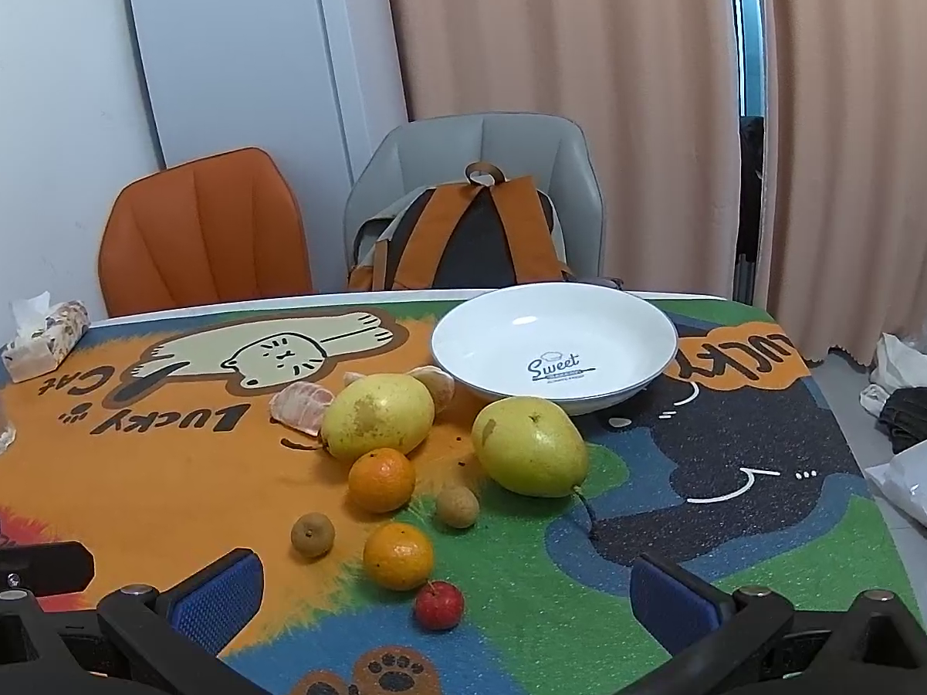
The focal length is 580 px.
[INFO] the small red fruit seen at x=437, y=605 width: 2.6 centimetres
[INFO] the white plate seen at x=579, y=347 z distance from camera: 50.8 centimetres
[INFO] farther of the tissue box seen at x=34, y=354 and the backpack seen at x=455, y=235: The backpack
